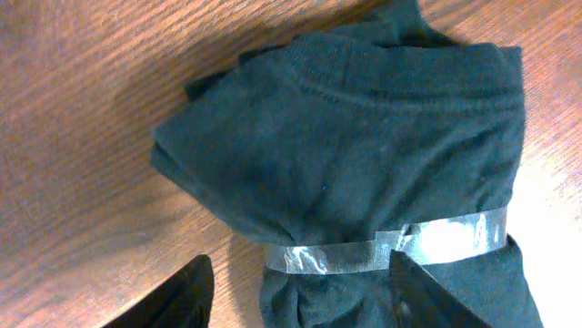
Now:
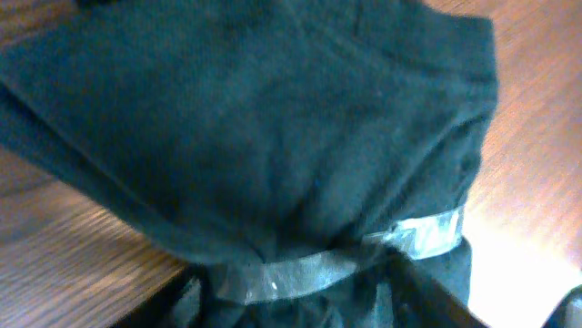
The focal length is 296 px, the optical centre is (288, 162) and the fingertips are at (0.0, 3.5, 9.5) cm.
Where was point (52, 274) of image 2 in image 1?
[192, 243]
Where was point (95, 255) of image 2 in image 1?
[213, 234]
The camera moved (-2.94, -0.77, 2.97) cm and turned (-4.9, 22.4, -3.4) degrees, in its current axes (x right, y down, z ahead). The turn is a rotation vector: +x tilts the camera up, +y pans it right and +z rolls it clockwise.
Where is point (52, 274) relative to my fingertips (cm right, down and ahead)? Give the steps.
Match in image 1: (192, 243)
Lens distortion: small
Without the rotation = (192, 243) rotated by (4.9, -22.4, 3.4) degrees = (35, 222)
Shift in y = 222 - 274 = -52 px
Pixels from centre = 222 - 162 = 60 px
Depth = (focal length * move down - pixels from centre * move ahead) / shift = (296 * (-0.77) - 60 * 2.97) / (-52) = (-227.92 - 178.2) / (-52) = -406.12 / (-52) = 7.8 cm
Right of the camera = (x - centre x) * depth / focal length = (52 - 288) * 7.8 / 296 = -6.2 cm
Down from the camera = (y - centre y) * depth / focal length = (274 - 162) * 7.8 / 296 = 3.0 cm
Offset = (right, down, depth) - fingertips = (-6.2, 3.0, 7.8) - (0.0, 3.5, 9.5) = (-6.2, -0.5, -1.7) cm
Between the fingers? no
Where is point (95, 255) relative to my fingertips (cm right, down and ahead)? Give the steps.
Match in image 1: (213, 234)
Lens distortion: small
Without the rotation = (213, 234) rotated by (4.9, -22.4, 3.4) degrees = (66, 210)
Shift in y = 210 - 255 = -45 px
Pixels from centre = 210 - 162 = 48 px
Depth = (focal length * move down - pixels from centre * move ahead) / shift = (296 * (-0.77) - 48 * 2.97) / (-45) = (-227.92 - 142.56) / (-45) = -370.48 / (-45) = 8.2 cm
Right of the camera = (x - centre x) * depth / focal length = (95 - 288) * 8.2 / 296 = -5.3 cm
Down from the camera = (y - centre y) * depth / focal length = (255 - 162) * 8.2 / 296 = 2.6 cm
Offset = (right, down, depth) - fingertips = (-5.3, 2.6, 8.2) - (0.0, 3.5, 9.5) = (-5.3, -0.9, -1.3) cm
Between the fingers? no
